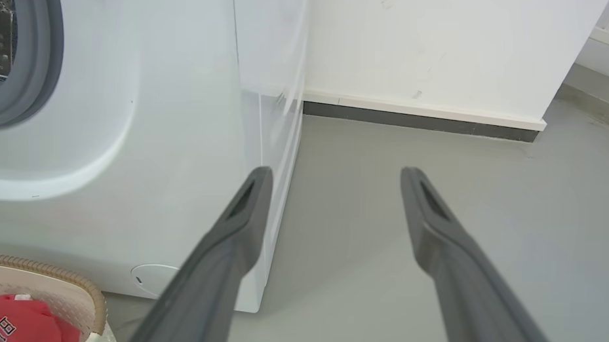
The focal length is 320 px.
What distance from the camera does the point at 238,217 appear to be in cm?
9.1

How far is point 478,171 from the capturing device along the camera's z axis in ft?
2.601

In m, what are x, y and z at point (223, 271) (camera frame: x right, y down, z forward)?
(-0.019, 0.023, 0.078)

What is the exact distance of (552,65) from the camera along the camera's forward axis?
77.3cm

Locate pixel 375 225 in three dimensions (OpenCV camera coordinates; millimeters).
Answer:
(148, 111, 663)

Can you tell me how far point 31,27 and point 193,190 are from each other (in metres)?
0.178

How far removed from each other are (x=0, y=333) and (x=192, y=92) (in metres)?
0.362

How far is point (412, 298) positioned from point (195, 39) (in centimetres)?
51.5

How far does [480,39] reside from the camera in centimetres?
75.3

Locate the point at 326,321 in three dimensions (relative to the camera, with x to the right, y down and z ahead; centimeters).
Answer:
(3.6, 23.7, 51.7)

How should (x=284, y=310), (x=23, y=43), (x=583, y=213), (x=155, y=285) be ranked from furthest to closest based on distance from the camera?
1. (x=583, y=213)
2. (x=284, y=310)
3. (x=155, y=285)
4. (x=23, y=43)

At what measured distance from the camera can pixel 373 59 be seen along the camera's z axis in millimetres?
827

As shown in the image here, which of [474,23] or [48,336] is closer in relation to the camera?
[48,336]

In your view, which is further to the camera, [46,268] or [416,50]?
[416,50]

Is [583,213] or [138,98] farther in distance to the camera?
[583,213]

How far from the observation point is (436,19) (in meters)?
0.739

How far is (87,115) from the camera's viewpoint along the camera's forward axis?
0.305m

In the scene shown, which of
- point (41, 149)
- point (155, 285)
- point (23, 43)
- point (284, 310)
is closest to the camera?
point (23, 43)

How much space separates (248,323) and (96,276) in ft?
0.743

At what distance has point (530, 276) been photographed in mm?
572

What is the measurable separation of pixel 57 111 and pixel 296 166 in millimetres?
529

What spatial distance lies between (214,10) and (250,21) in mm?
43

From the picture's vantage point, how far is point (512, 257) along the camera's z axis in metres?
0.605
